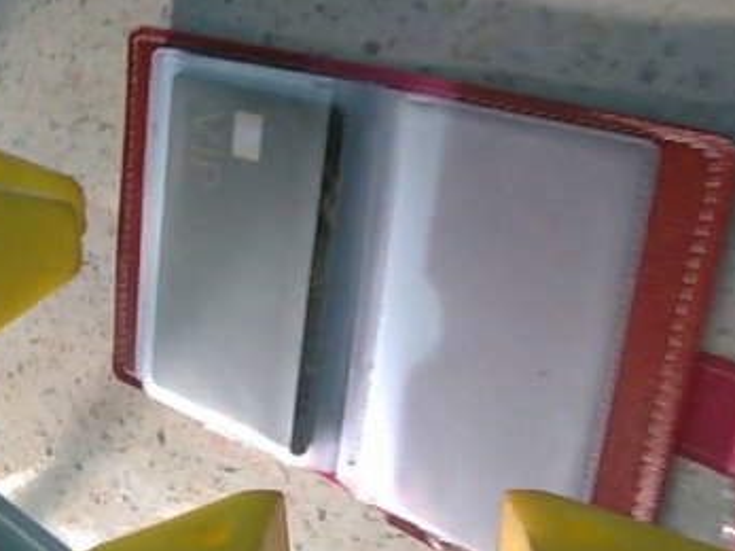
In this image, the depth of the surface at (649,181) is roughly 146 mm.
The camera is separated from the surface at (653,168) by 146 mm.
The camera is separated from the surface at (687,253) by 146 mm.
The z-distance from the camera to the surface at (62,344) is 277 mm.
